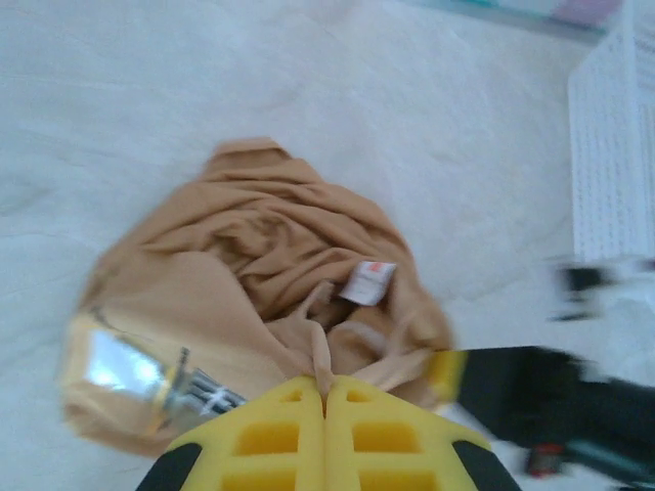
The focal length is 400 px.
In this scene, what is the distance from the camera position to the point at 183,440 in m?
0.064

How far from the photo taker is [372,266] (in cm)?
34.0

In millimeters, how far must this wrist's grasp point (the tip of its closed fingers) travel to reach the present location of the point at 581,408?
199

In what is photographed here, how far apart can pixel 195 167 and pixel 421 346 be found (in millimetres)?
242

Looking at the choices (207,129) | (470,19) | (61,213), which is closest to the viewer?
(61,213)

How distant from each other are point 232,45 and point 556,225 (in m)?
0.413

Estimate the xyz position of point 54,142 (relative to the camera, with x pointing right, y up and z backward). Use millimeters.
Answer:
(-215, 84, -321)

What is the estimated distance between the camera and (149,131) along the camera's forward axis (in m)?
0.346

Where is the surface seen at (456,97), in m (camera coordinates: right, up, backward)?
(0.155, 0.171, -0.458)

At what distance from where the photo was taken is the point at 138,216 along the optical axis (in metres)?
0.333

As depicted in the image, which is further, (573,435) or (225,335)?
(225,335)

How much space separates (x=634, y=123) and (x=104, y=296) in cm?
50.2

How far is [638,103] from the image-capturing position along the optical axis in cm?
39.4

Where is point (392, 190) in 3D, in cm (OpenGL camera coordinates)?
(7.3, 5.8, -41.2)

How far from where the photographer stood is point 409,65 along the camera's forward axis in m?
0.444

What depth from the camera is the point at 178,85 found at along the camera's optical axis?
1.180 ft

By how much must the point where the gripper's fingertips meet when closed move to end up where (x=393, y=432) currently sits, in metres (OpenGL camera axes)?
(0.012, 0.002, 0.022)

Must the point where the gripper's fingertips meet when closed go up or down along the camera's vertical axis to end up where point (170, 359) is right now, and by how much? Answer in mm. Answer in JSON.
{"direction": "down", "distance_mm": 41}

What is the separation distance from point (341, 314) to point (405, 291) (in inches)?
2.30

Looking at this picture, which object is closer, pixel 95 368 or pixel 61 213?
pixel 95 368

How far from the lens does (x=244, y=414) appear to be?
7.2 cm

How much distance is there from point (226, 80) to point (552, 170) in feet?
1.290

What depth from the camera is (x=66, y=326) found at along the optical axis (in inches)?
11.98

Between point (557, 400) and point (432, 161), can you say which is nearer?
point (557, 400)

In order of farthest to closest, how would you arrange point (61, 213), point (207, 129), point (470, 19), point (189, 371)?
1. point (470, 19)
2. point (207, 129)
3. point (61, 213)
4. point (189, 371)

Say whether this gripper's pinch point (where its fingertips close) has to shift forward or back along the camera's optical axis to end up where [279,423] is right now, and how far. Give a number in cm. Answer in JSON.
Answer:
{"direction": "back", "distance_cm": 2.3}

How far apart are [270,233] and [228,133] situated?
0.340ft
